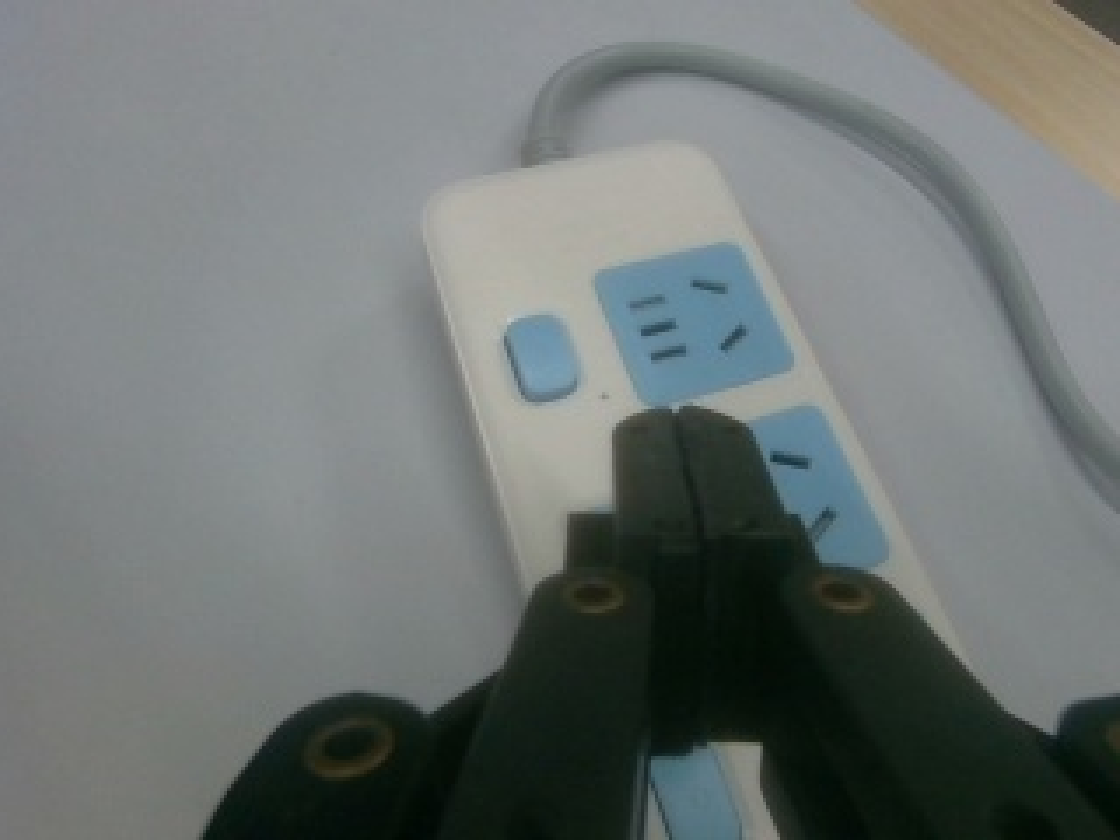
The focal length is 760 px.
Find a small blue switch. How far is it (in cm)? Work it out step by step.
Pixel: (540, 344)
Endpoints: (512, 368), (572, 348)
Span in pixels = √((572 - 512)² + (368 - 348)²) = 63 px
Physical span ≈ 1.3 cm
Depth = focal length · physical span / span in pixels = 760 · 1.3 / 63 = 15.7 cm
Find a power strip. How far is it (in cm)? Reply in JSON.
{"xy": [617, 309], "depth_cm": 16.1}
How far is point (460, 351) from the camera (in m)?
0.156
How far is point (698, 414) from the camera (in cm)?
11.9
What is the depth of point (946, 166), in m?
0.220
